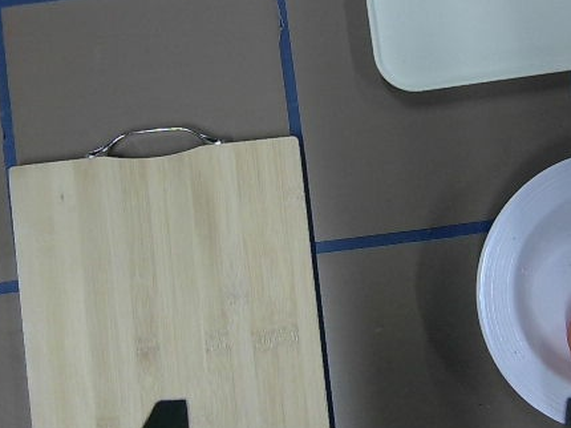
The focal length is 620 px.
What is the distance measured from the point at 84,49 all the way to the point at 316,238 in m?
0.25

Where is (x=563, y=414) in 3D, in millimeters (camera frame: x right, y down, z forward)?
(218, 157, 475)

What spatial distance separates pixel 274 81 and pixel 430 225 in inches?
7.02

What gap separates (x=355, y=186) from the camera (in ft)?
1.68

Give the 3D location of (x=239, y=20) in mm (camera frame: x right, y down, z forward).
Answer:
(-38, -163, 517)

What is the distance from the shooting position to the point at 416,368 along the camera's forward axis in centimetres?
51.1

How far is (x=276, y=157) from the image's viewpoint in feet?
1.65

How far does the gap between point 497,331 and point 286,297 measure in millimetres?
169

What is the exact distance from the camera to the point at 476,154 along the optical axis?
0.51m

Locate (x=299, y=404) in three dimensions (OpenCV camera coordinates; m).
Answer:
(0.012, 0.154, 0.504)

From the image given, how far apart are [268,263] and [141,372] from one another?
13.6 cm

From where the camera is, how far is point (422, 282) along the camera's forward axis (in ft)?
1.67

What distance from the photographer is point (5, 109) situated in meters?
0.53

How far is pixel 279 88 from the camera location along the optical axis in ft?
1.69

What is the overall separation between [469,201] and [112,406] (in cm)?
33.8

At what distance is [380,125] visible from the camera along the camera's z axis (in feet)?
1.68

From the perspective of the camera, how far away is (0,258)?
53.3 centimetres

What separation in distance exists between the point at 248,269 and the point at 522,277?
0.22 meters
